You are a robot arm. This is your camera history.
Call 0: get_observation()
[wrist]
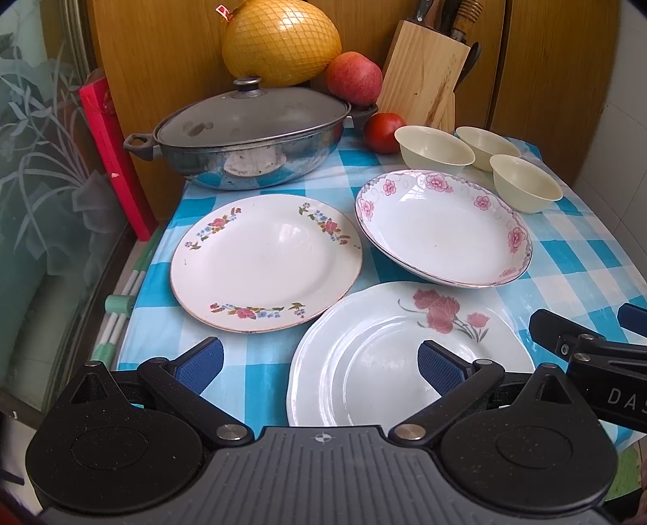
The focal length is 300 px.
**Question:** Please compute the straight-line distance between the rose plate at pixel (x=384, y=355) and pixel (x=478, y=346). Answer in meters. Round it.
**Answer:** about 0.07 m

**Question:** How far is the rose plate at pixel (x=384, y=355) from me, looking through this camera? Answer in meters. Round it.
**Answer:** about 0.20 m

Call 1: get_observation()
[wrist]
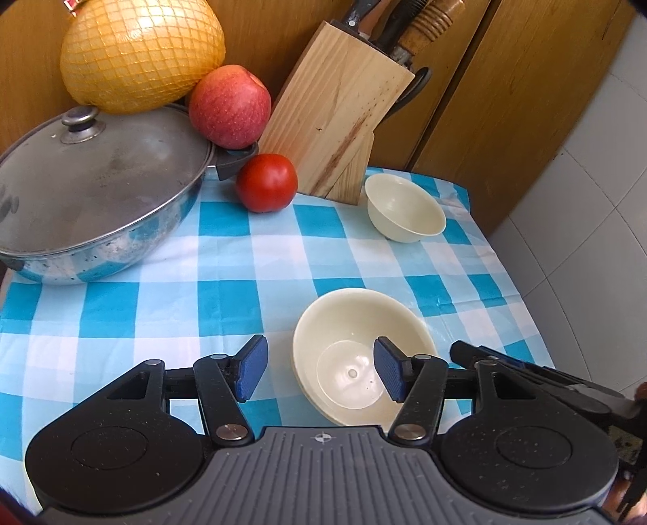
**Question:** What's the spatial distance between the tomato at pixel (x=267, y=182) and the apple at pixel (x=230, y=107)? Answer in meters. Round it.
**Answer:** about 0.09 m

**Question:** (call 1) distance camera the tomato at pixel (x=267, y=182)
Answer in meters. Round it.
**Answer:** about 0.30 m

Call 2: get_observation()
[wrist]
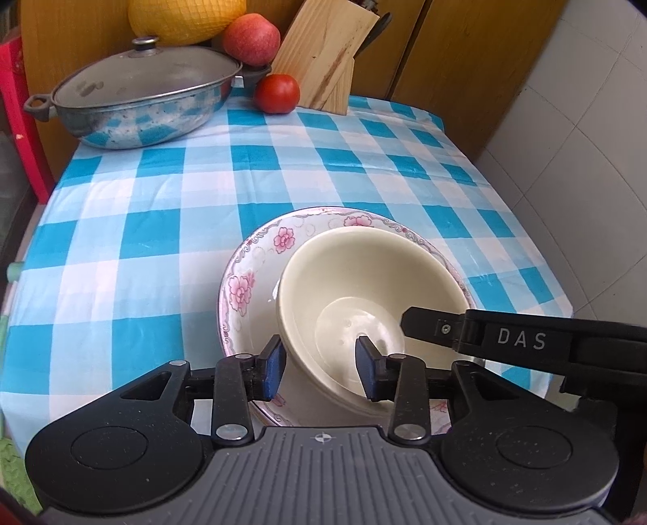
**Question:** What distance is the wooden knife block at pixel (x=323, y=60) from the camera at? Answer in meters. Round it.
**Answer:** about 0.39 m

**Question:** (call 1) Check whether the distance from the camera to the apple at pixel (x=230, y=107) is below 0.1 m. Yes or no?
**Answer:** no

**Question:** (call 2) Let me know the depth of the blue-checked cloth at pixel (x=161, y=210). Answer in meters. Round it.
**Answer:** about 0.25 m

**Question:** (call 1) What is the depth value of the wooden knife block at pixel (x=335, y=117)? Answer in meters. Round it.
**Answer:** about 0.30 m

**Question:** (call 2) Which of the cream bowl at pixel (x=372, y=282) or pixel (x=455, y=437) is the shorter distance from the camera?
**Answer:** pixel (x=455, y=437)

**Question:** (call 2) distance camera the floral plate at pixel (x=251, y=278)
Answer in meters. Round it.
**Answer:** about 0.19 m

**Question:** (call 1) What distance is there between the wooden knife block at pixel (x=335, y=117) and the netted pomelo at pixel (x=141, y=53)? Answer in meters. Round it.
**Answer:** about 0.21 m

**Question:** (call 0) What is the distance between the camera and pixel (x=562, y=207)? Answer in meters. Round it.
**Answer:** about 0.36 m

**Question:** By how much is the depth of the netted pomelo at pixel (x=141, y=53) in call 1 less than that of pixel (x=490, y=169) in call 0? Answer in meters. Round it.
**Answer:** 0.25 m

